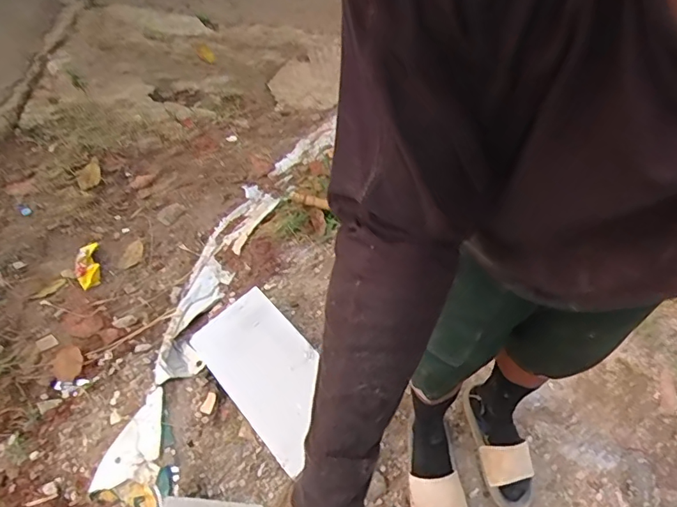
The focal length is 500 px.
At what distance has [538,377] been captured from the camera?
2.992ft

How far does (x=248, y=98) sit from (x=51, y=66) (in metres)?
0.829

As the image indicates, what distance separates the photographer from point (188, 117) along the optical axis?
1.958 meters

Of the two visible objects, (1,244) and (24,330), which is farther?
(1,244)

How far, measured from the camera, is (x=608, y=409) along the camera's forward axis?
1231 mm

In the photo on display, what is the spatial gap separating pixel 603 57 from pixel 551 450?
1.112 meters

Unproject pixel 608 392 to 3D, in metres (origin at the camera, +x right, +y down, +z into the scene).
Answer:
(0.683, 0.351, 1.267)

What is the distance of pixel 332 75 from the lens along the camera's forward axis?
2.092 m

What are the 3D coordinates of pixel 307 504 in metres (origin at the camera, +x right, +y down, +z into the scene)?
(-0.023, 0.188, 0.376)

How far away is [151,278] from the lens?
4.841ft

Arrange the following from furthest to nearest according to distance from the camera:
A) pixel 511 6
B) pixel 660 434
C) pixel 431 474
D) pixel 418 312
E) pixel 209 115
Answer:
pixel 209 115 → pixel 660 434 → pixel 431 474 → pixel 418 312 → pixel 511 6

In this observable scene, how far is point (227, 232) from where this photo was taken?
5.121 ft

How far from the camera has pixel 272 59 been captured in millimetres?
2236

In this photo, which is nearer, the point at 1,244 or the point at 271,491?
the point at 271,491

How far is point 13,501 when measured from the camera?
1.043 m

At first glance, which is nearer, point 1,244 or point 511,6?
point 511,6

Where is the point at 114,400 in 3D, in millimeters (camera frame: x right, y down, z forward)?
(-511, 335, 1143)

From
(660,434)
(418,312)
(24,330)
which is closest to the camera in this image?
(418,312)

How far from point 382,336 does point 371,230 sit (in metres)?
0.080

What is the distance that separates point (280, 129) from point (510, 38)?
1848 millimetres

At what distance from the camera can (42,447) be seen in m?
1.113

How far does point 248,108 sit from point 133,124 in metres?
0.449

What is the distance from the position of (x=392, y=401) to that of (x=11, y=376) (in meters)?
1.227
